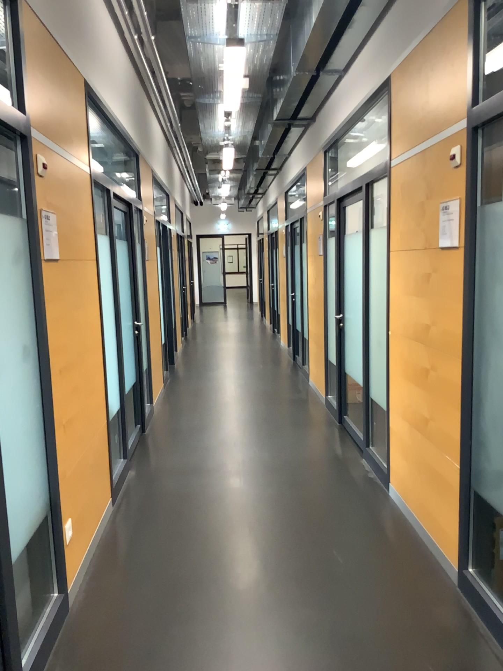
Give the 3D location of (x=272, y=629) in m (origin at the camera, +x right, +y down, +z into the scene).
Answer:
(0.09, 1.27, 2.35)

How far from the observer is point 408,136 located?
117 inches

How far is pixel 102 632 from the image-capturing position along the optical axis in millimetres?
2357

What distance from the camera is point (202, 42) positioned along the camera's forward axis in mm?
4273

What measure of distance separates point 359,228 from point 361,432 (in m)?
1.71

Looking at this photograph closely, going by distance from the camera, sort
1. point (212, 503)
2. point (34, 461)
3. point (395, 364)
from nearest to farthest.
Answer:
point (34, 461) < point (395, 364) < point (212, 503)

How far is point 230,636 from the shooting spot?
2.31 meters

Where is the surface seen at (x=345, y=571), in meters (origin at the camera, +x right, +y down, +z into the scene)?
(0.47, 1.20, 2.74)

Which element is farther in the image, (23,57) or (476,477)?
(476,477)

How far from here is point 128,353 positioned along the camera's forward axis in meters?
4.29

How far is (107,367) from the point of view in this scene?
348 centimetres

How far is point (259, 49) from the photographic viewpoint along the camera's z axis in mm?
4500

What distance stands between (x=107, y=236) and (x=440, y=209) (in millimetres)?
2173

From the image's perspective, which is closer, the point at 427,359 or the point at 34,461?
the point at 34,461

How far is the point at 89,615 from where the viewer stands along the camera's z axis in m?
2.46

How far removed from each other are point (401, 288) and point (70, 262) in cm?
178

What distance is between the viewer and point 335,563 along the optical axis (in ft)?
9.23

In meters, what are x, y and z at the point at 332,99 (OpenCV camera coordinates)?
(0.70, -1.94, 4.73)

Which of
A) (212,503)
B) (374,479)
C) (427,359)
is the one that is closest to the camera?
(427,359)

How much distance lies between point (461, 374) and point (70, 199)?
79.2 inches

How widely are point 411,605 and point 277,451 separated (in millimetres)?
2103

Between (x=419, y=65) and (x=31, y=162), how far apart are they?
195 centimetres

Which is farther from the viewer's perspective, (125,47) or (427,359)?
(125,47)
